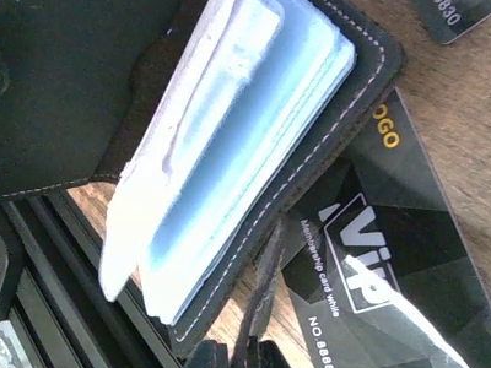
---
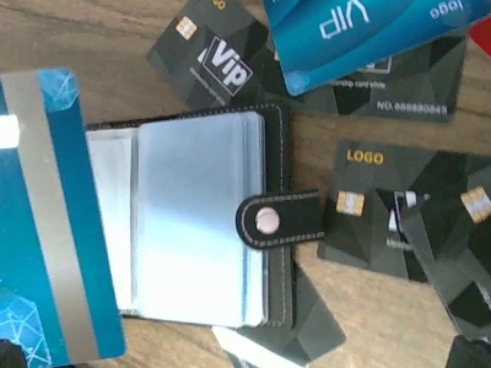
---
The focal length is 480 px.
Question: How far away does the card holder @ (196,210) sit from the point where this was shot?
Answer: 22.2 centimetres

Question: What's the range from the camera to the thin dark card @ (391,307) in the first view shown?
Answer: 12.5 centimetres

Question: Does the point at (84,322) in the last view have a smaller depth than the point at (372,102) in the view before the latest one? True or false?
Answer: false

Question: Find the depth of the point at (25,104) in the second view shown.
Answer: 11.3 centimetres

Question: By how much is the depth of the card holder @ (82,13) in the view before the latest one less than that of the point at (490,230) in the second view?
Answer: 6.0 centimetres

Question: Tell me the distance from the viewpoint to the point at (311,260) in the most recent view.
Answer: 21.1 centimetres

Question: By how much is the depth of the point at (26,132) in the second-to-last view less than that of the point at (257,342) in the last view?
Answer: 7.6 centimetres

